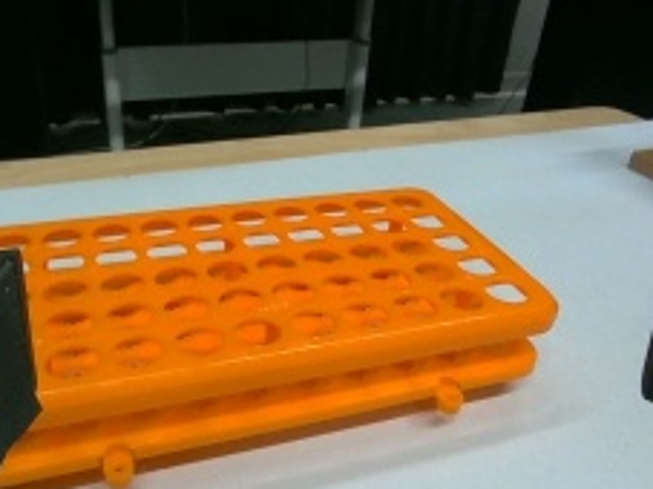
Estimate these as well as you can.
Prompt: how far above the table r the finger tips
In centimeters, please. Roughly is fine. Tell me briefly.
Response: The drop is 13 centimeters.

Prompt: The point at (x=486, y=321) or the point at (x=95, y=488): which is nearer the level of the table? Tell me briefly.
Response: It's the point at (x=95, y=488).

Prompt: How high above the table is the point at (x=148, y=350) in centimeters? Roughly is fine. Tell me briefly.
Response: It's 5 centimeters up.

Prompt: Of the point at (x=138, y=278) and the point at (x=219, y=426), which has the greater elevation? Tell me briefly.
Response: It's the point at (x=138, y=278).

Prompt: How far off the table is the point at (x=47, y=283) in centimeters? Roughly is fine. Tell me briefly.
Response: Its height is 5 centimeters.

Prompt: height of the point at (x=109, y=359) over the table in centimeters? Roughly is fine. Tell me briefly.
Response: Its height is 5 centimeters.

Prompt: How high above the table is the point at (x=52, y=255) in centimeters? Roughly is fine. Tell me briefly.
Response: It's 5 centimeters up.

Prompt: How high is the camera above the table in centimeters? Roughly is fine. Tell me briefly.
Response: The camera is at 20 centimeters.

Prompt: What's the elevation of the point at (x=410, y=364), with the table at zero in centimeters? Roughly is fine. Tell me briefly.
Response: Its height is 3 centimeters.

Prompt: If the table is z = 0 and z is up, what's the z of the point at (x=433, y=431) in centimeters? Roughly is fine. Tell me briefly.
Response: Its height is 0 centimeters.

